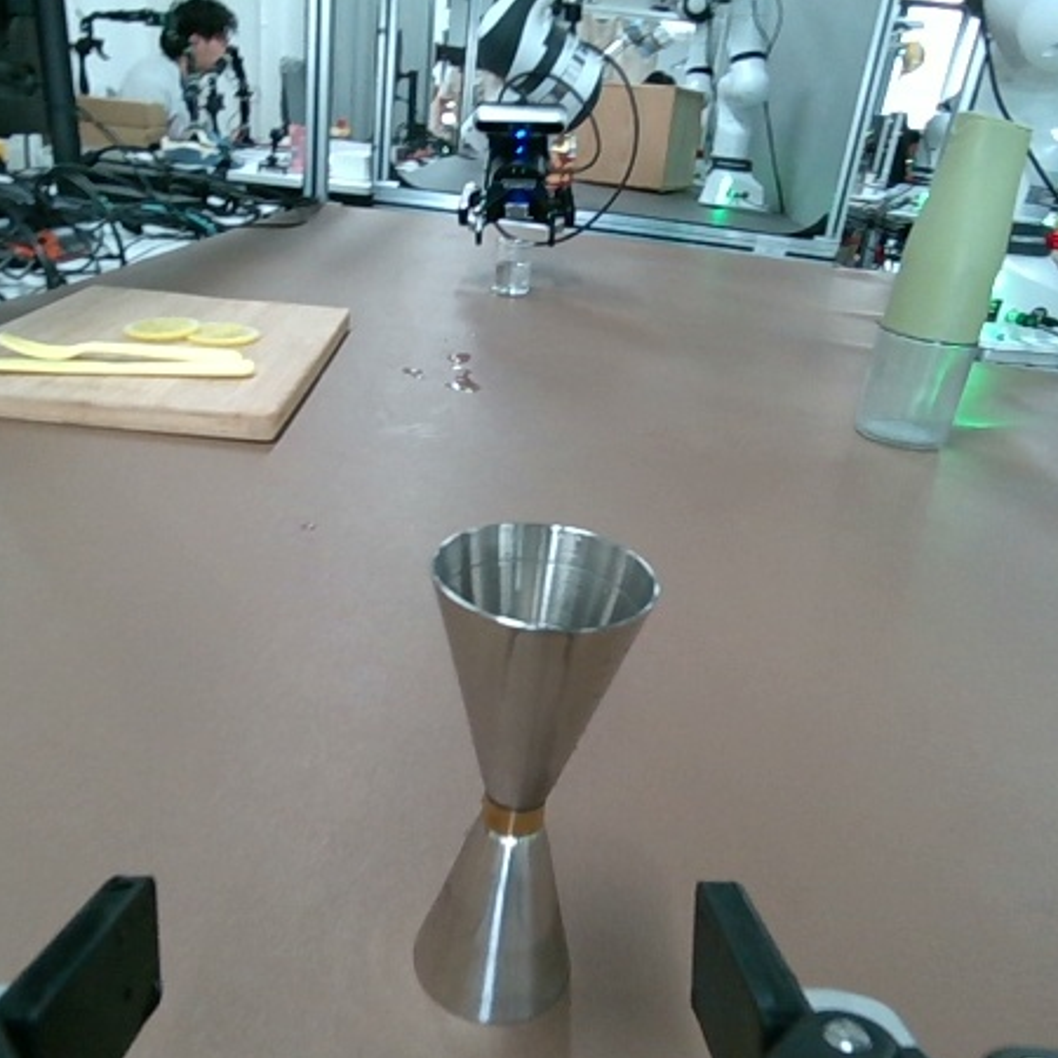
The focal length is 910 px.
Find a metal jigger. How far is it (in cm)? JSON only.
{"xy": [544, 603], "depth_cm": 20.6}
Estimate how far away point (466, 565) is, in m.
0.199
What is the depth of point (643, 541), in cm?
48.8
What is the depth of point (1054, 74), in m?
0.906
